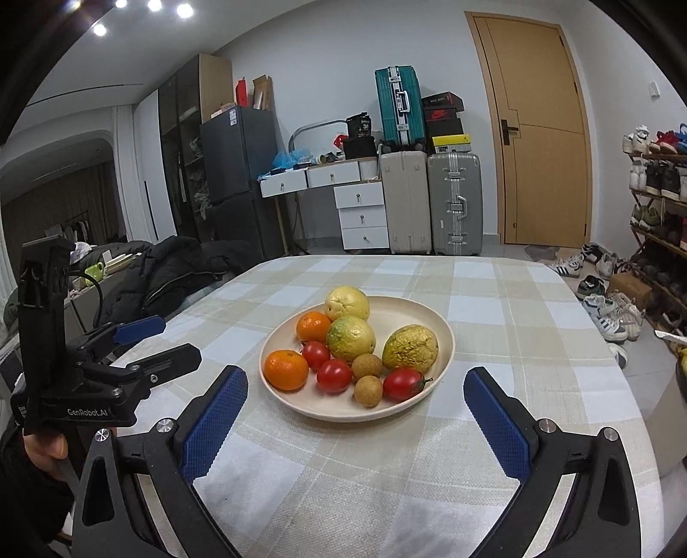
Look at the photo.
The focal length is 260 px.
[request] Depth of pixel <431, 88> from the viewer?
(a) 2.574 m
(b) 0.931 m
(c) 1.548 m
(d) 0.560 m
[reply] (c) 1.548 m
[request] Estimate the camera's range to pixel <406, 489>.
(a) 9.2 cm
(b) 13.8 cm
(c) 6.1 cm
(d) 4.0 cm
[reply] (b) 13.8 cm
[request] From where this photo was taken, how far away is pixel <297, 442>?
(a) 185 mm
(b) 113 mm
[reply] (a) 185 mm
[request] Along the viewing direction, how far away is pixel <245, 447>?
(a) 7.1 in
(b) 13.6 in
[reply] (a) 7.1 in
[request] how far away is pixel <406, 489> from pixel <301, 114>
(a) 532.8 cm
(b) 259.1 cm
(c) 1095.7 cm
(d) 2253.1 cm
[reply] (b) 259.1 cm
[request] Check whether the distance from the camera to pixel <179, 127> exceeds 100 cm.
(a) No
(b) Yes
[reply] (b) Yes
